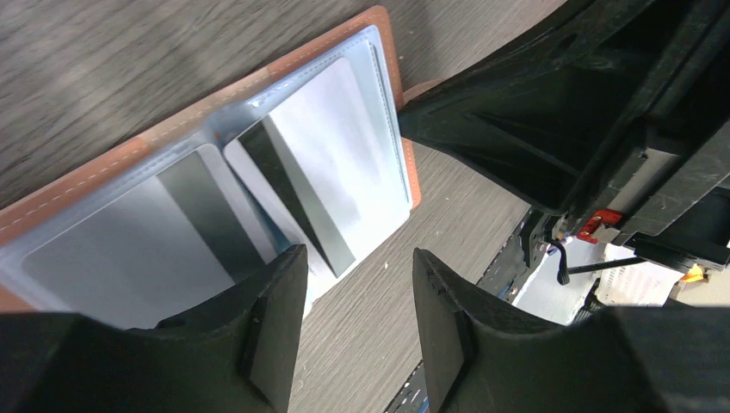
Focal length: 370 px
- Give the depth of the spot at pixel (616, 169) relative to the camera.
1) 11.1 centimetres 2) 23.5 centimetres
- 1) 11.1 centimetres
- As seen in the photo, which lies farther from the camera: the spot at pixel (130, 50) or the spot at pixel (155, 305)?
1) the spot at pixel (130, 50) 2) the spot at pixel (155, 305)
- 2) the spot at pixel (155, 305)
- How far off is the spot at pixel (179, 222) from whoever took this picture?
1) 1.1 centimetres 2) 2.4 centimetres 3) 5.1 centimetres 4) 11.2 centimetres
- 4) 11.2 centimetres
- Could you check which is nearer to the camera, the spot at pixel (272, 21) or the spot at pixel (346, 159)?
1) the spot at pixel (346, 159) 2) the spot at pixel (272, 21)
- 2) the spot at pixel (272, 21)
